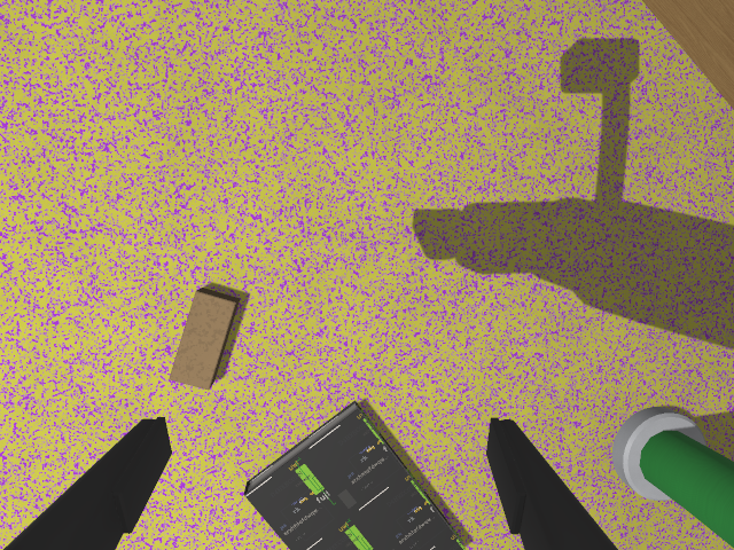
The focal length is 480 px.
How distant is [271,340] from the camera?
0.433 m

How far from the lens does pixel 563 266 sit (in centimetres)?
46.2

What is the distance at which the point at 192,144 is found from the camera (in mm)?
411

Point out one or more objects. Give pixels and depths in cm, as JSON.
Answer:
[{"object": "box", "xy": [204, 338], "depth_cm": 39.9}, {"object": "book", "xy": [348, 493], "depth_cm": 43.0}]

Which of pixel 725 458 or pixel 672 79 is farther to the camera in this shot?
pixel 672 79

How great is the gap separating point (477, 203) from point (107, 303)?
34.0 cm

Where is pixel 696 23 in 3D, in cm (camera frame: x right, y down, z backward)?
(76.2, -58.2, -111.3)

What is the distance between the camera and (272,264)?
0.428m

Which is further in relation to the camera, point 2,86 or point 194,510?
point 194,510

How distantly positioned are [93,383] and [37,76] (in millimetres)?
259

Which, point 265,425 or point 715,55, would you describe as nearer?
point 265,425

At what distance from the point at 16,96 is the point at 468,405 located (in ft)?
1.552

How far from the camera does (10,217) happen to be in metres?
0.398

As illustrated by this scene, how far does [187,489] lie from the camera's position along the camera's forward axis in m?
0.435

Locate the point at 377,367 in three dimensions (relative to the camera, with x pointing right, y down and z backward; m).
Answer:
(0.010, 0.086, -0.448)

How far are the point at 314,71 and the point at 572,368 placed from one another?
369 mm

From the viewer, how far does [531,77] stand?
442 millimetres

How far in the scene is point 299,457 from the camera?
0.422m
